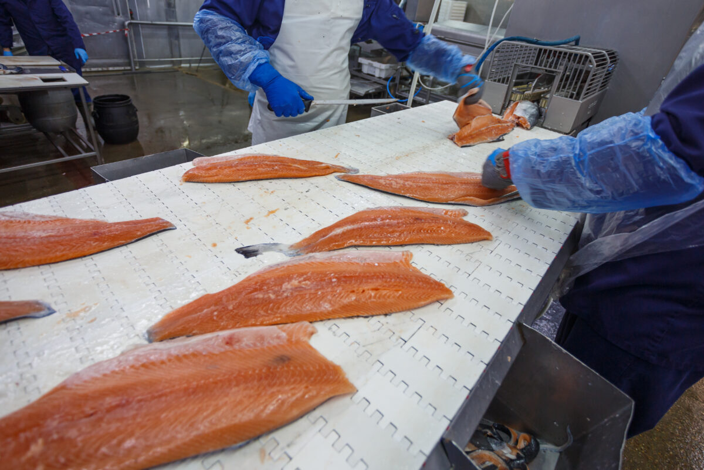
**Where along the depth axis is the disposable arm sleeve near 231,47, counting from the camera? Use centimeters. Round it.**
The disposable arm sleeve near 231,47 sits about 142 cm away.

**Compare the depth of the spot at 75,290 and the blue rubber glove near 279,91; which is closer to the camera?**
Pretty sure it's the spot at 75,290.

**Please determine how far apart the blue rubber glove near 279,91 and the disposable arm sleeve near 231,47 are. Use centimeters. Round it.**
Estimated: 23 cm.

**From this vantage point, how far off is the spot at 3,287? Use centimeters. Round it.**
That's 89 cm.

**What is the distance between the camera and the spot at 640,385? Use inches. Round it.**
The camera is 42 in from the spot at 640,385.

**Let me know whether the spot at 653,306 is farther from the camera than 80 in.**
No

